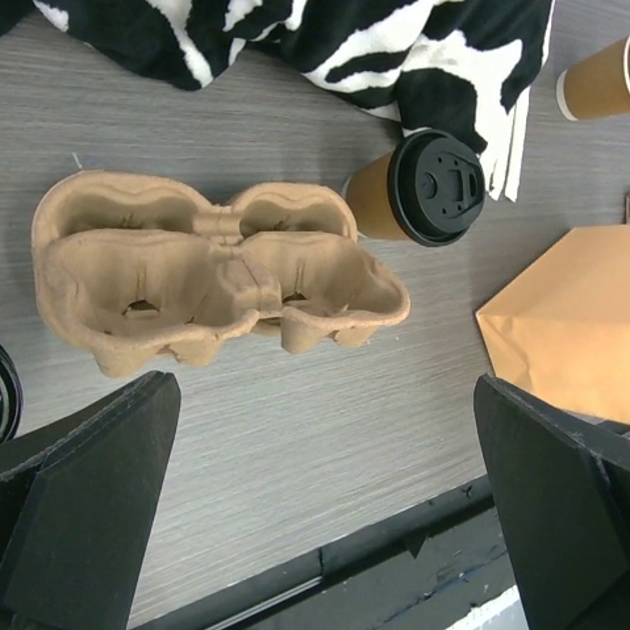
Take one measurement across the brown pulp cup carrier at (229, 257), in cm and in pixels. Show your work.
True span ~ 20.8 cm
Endpoints: (36, 282), (355, 241)
Span in pixels = sqrt((355 - 36)**2 + (282 - 241)**2) = 322 px
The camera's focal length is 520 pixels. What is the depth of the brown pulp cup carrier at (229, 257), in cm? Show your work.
Distance from the camera = focal length * true span / span in pixels = 520 * 20.8 / 322 = 33.6 cm
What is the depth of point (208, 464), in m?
0.40
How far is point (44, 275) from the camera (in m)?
0.27
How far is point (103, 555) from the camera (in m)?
0.10
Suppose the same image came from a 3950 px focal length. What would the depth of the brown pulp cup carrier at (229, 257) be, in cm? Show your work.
Distance from the camera = focal length * true span / span in pixels = 3950 * 20.8 / 322 = 255.2 cm
